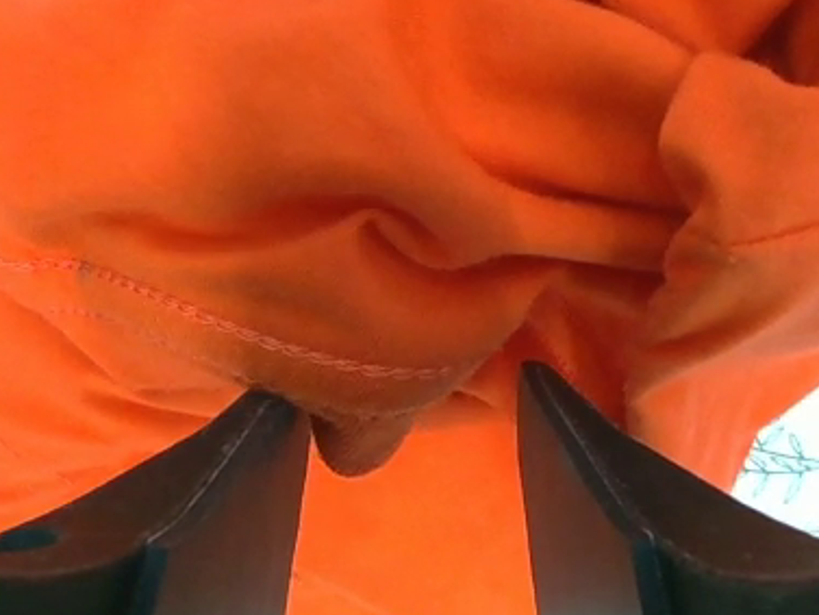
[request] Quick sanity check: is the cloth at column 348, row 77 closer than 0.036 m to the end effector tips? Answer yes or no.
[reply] No.
